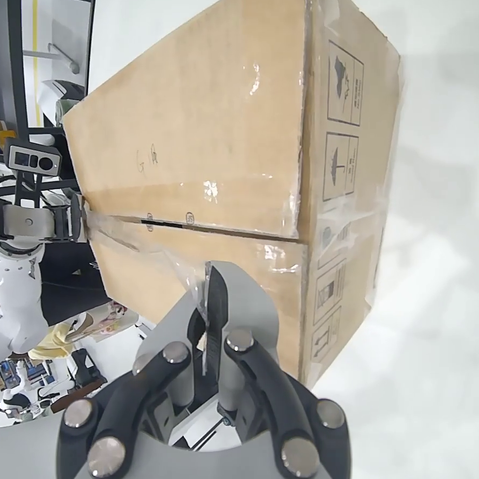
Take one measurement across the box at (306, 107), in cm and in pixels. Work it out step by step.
Actual size ≈ 19.9 cm
Edges: (182, 257), (374, 27)
Size in the image = √((374 − 182)² + (257 − 27)²) = 300 px
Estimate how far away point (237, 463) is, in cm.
5.6
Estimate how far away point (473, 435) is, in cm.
24.3
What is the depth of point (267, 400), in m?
0.07
